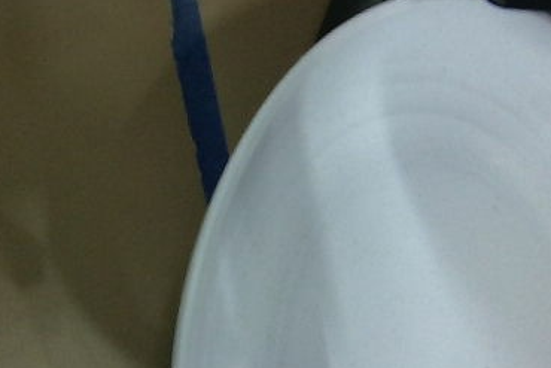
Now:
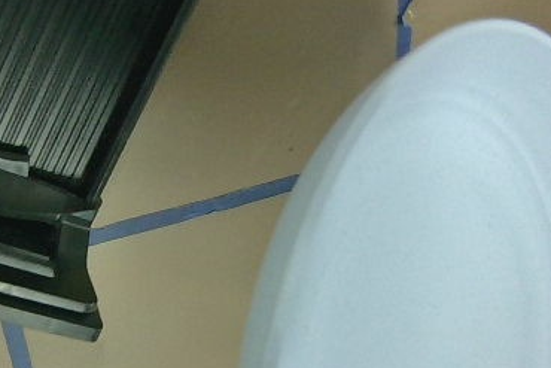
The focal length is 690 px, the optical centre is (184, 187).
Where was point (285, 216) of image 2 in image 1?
moved
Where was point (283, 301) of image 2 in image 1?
moved
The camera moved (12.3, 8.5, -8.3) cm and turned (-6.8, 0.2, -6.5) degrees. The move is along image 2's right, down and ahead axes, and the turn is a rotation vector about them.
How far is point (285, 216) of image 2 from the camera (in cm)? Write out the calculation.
In image 1: it moved, so can't triangulate
Estimated depth ≈ 15.4 cm
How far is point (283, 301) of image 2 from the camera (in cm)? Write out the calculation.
In image 1: it moved, so can't triangulate
Estimated depth ≈ 13.8 cm
